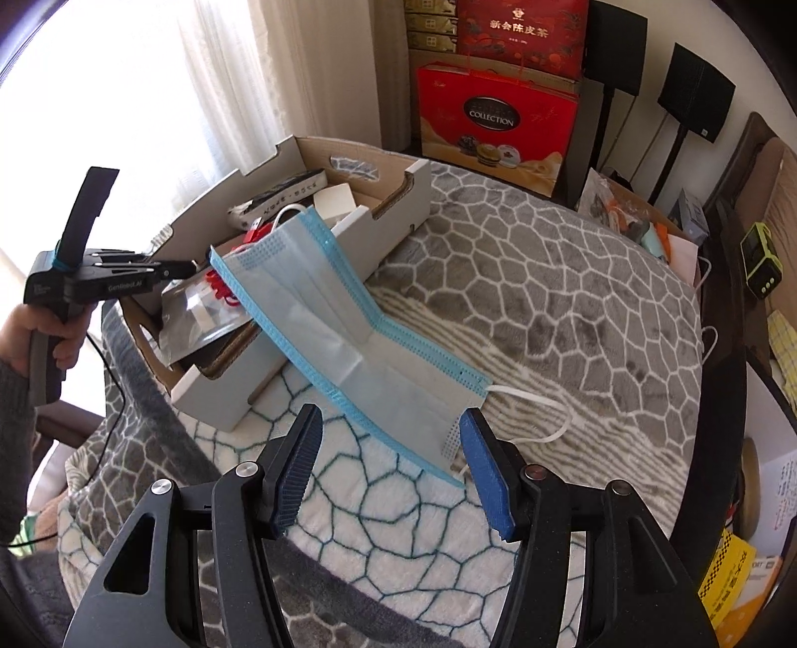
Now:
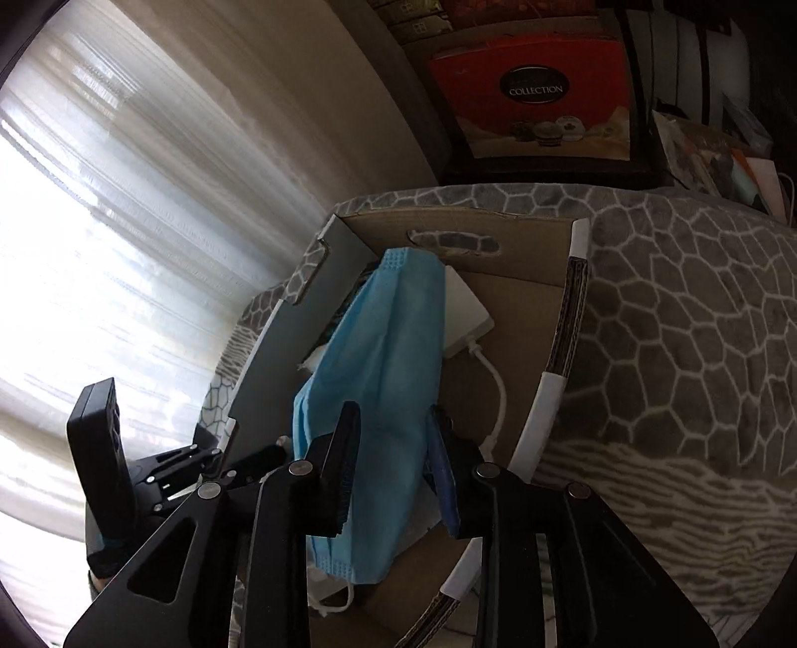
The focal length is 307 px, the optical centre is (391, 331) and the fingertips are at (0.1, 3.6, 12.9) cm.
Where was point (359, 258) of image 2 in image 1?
[295, 164]
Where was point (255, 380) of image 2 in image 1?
[198, 211]
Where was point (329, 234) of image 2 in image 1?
[283, 143]
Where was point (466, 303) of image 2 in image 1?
[345, 202]
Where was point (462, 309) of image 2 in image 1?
[342, 203]
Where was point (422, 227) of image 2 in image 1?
[339, 153]
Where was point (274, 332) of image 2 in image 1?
[224, 186]
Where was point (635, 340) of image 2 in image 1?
[451, 250]
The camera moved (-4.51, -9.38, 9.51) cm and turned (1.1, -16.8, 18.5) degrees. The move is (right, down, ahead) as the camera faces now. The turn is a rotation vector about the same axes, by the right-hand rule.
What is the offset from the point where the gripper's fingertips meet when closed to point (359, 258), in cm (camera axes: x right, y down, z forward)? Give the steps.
Same point in image 1: (295, 164)
Lens distortion: too large to triangulate
Estimated depth ~ 24.3 cm
Right of the camera = (x - centre x) * depth / focal length = (359 - 391) * 24.3 / 307 = -2.5 cm
Down from the camera = (y - centre y) * depth / focal length = (258 - 331) * 24.3 / 307 = -5.8 cm
Offset = (right, down, depth) - fingertips = (-2.5, -5.8, 24.3) - (0.1, 3.6, 12.9) = (-2.6, -9.4, 11.4) cm
Is that point where the fingertips would close? no
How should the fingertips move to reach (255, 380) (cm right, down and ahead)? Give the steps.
Same point in image 1: (198, 211)
Lens distortion: too large to triangulate
Estimated depth ~ 19.7 cm
Right of the camera ~ -9.4 cm
Down from the camera ~ 3.4 cm
Offset = (right, down, depth) - fingertips = (-9.4, 3.4, 19.7) - (0.1, 3.6, 12.9) = (-9.5, -0.2, 6.8) cm
Is that point where the fingertips would close? no
